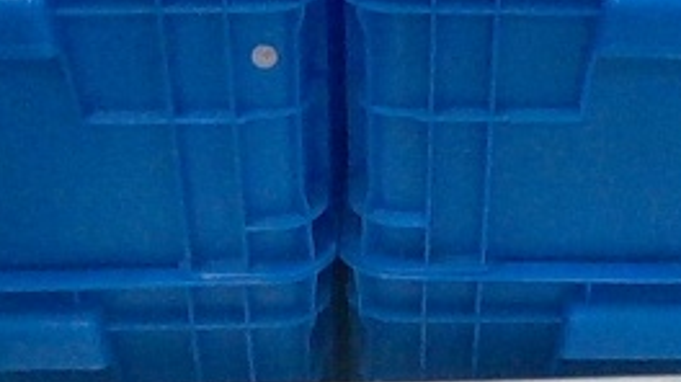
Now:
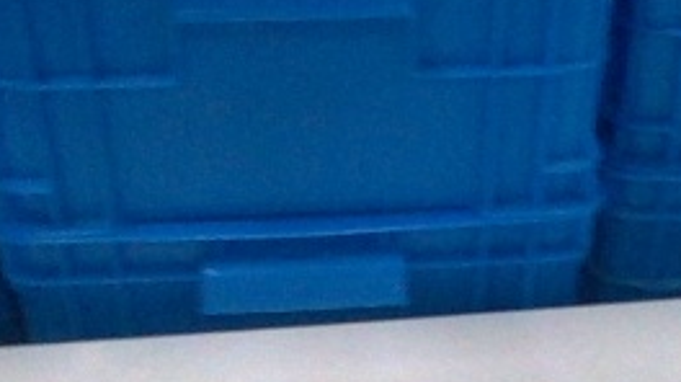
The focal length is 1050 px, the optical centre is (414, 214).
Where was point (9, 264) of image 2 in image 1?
[364, 298]
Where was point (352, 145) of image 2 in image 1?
out of view
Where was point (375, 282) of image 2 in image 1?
out of view
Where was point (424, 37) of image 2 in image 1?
out of view
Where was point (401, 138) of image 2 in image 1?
out of view
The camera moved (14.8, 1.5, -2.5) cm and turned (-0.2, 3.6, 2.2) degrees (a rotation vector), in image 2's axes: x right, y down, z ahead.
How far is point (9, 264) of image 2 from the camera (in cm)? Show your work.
Match in image 1: (364, 298)
Lens distortion: small
Without the rotation = (364, 298) rotated by (0.2, -3.6, -2.2) degrees = (301, 298)
Shift in x = 301 - 9 = 292 px
Pixels from centre = 301 - 414 = -113 px
Depth = (focal length * move right - pixels from centre * move ahead) / shift = (1050 * 14.8 - (-113) * (-2.5)) / 292 = (15540 - 282.5) / 292 = 15257.5 / 292 = 52.3 cm
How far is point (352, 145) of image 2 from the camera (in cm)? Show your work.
Match in image 1: out of view, so can't triangulate
Estimated depth ~ 50.6 cm
